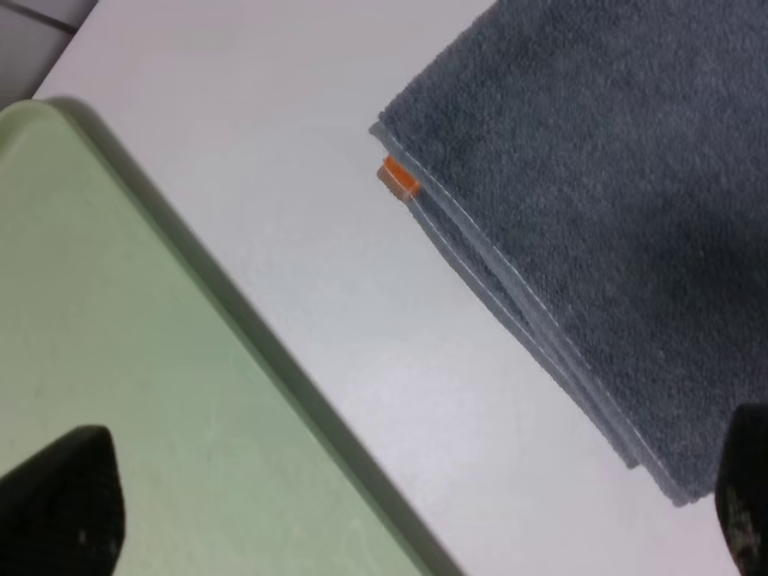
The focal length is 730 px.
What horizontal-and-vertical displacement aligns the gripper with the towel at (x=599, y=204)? right by 2.8in, then up by 0.1in
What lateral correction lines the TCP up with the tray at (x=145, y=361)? left by 4.6in
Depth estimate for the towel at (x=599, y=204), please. 10.2in
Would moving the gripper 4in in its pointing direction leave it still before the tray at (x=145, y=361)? yes
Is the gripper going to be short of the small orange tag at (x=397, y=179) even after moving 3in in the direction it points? yes
